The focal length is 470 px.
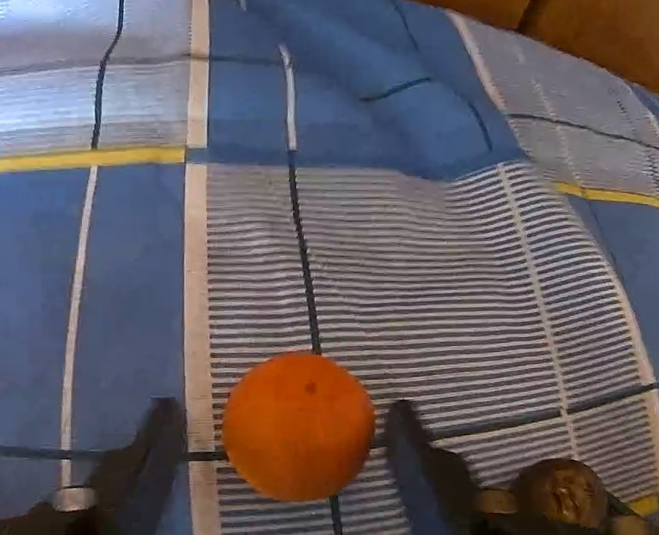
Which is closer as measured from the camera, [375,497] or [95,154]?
[375,497]

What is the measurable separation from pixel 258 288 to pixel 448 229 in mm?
81

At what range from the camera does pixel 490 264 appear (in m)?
0.181

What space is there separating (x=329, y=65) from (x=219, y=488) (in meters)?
0.186

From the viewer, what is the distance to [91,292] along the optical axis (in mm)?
137

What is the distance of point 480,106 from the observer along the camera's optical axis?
21.4 cm

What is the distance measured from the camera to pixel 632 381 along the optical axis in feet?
0.517

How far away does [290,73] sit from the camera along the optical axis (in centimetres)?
19.2

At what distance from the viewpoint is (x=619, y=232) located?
22.0cm

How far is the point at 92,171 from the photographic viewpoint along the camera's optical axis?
15.7 cm

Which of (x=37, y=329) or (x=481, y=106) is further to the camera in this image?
(x=481, y=106)

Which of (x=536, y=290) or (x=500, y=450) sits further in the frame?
(x=536, y=290)

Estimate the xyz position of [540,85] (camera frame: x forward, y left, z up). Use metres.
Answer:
(0.257, -0.133, 0.113)

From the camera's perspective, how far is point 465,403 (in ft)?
0.494

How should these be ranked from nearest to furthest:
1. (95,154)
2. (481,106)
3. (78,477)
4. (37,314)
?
1. (78,477)
2. (37,314)
3. (95,154)
4. (481,106)

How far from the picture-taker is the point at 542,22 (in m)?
0.320

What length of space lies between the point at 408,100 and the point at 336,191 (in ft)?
0.219

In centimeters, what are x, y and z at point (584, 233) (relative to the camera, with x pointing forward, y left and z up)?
(18.8, -11.4, 1.6)

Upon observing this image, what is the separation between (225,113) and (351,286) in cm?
8.5

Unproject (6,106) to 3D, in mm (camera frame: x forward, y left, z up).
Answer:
(156, 134, 70)

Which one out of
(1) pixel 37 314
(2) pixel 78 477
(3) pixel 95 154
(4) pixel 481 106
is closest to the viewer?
(2) pixel 78 477

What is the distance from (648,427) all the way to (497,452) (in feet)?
0.236

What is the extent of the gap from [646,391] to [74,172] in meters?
0.239
